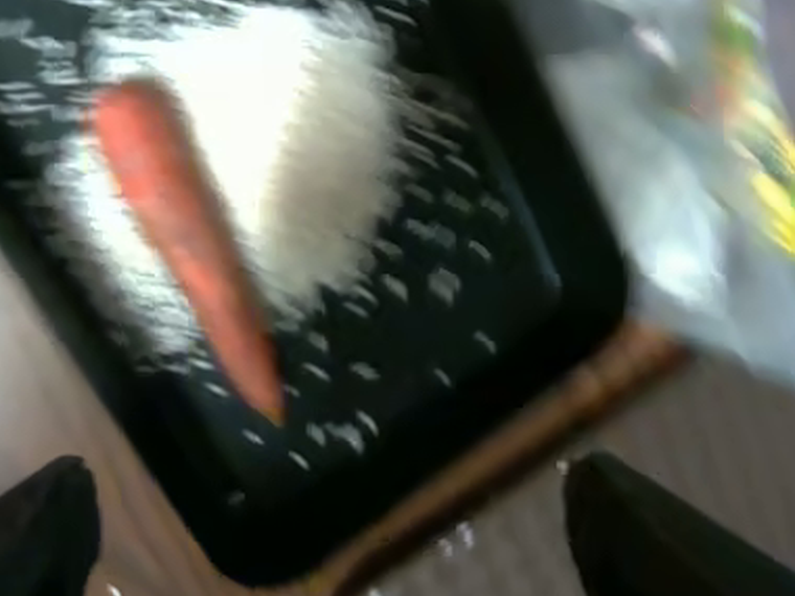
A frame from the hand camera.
Q: Next: overall length of the carrot.
[1] 79 mm [2] 134 mm
A: 2
Q: Tell me the distance from the viewpoint to the carrot.
[1] 51 mm [2] 228 mm [3] 484 mm [4] 108 mm
A: 2
